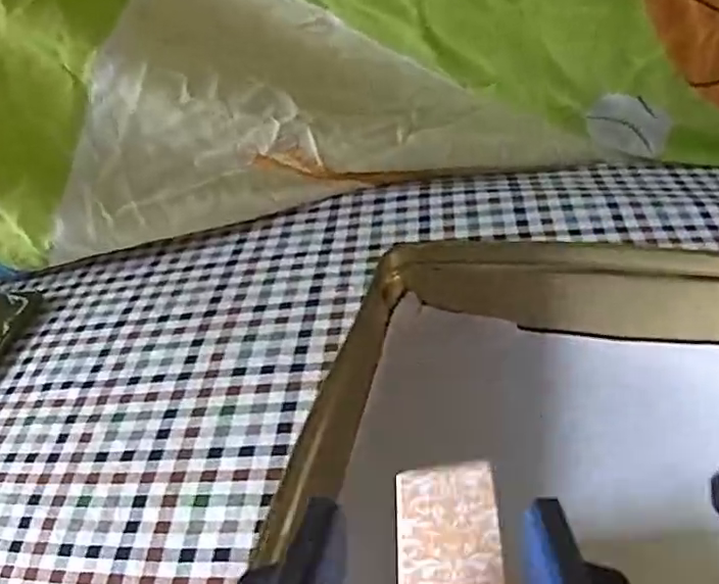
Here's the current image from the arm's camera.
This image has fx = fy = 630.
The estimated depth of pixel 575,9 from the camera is 29.7 cm.
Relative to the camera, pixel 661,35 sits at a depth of 29.9 cm.
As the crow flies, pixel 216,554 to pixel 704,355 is 21.0 cm.
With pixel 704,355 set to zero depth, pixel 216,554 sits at -3.1 cm.
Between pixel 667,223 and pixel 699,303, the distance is 11.4 cm.
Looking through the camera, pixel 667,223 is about 32.7 cm away.
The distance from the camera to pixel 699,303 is 22.9 cm.
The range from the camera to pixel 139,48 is 32.1 cm.
